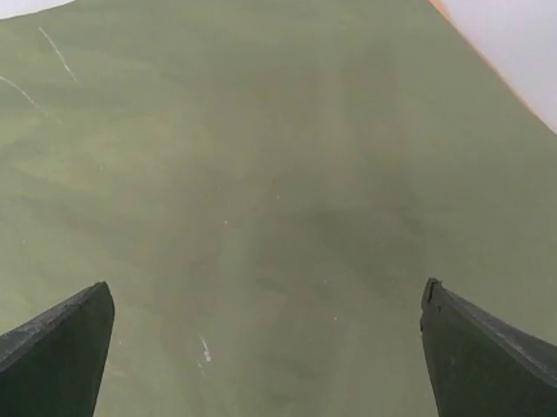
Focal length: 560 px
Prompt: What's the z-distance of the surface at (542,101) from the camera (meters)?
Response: Approximately 0.257 m.

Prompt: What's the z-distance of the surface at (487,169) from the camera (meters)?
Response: Approximately 0.241 m.

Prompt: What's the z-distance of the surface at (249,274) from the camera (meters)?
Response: Approximately 0.227 m.

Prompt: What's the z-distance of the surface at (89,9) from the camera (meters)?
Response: Approximately 0.316 m.

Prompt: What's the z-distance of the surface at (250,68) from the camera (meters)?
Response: Approximately 0.281 m.

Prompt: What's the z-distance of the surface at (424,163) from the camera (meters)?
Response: Approximately 0.245 m.

